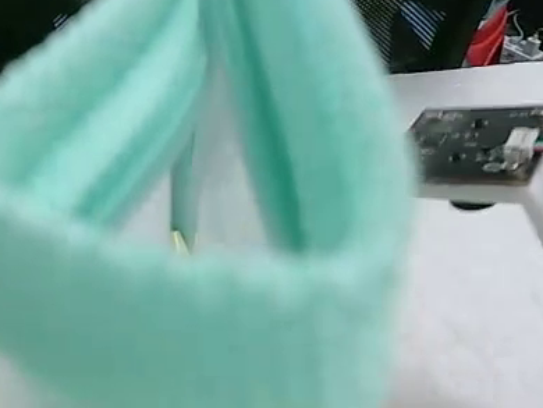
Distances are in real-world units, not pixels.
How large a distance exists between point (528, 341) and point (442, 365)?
46mm

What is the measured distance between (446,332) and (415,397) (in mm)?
43

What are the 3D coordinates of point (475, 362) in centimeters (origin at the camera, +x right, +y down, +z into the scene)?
(9.3, 7.3, 29.8)

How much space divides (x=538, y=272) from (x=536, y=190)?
0.677 ft

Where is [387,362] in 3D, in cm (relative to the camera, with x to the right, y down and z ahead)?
(5.3, 7.2, 28.9)

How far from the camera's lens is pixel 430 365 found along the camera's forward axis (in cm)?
29.5

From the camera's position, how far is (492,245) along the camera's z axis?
1.181 feet

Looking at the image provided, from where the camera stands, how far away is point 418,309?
1.055 feet

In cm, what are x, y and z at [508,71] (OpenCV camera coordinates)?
(18.0, -10.0, 51.4)

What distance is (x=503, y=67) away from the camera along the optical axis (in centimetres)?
51.8

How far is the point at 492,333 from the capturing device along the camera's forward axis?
0.31 metres

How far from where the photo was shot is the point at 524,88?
0.49 meters

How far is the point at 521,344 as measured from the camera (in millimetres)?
307

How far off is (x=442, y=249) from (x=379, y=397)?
11.1cm

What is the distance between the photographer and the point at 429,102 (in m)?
0.47

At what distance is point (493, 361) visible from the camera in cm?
29.9
